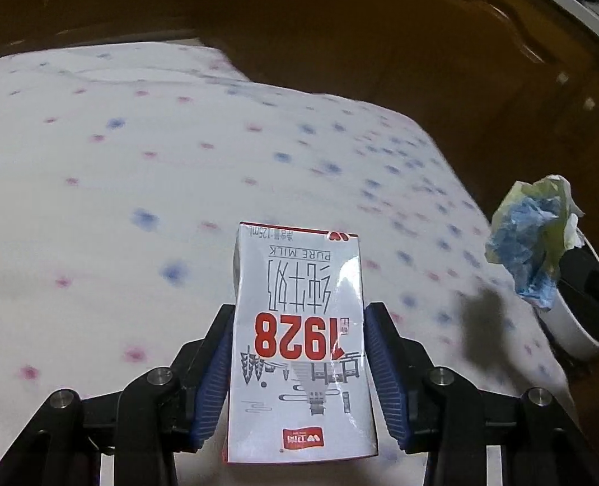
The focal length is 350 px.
farther from camera: point <171, 317> than point <392, 415>?
Yes.
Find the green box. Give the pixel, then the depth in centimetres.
Not visible.
Give a pixel on the small pure-milk carton, and its distance along the optical axis in centimetres.
<299, 344>, 10.8cm
How far does the camera sit from the spotted tablecloth at <65, 193>? Give it in centimetres.
18.6cm.
